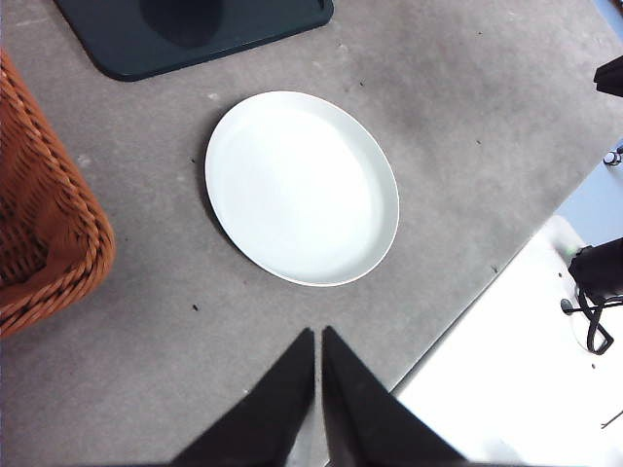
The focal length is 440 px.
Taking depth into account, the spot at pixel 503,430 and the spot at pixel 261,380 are 40.8 cm apart.
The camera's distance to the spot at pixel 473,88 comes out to 57.6 cm.
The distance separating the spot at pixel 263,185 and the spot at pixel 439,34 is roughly 35.7 cm.
